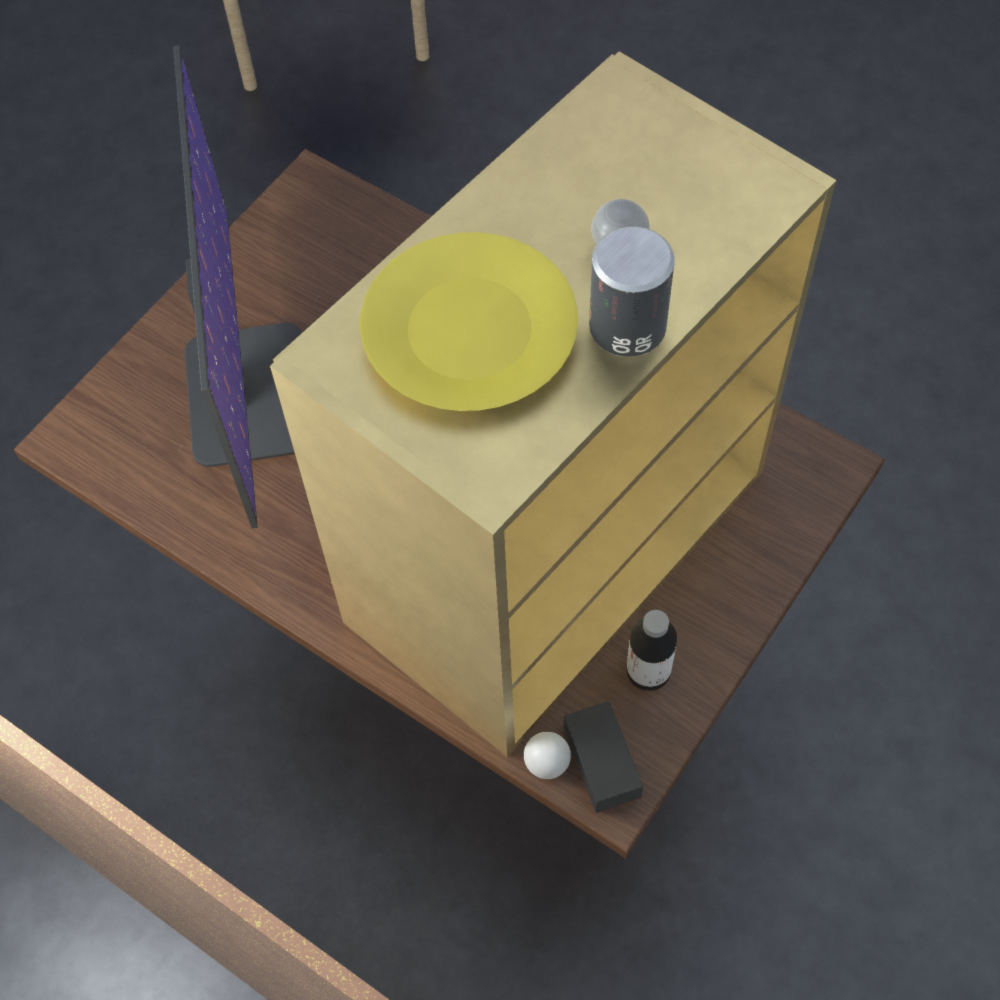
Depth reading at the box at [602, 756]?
5.9 feet
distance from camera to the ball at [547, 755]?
5.9 feet
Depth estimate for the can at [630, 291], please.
4.4 feet
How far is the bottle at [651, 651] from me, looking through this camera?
5.9 feet
